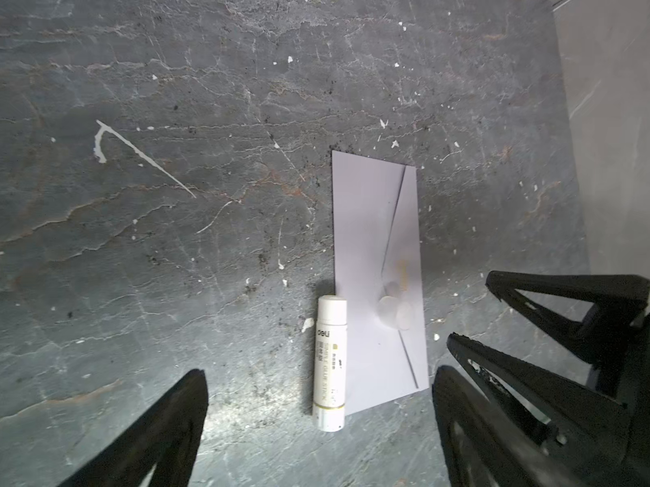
right or left: gripper position relative to the envelope in the photo? left
Looking through the camera, how would the envelope @ <374, 186> have to move, left/right, up/down and forward/back, to end up at the translucent white cap @ <331, 313>? (Unit: mm) Count right and up and forward as positive. (-46, -102, -58)
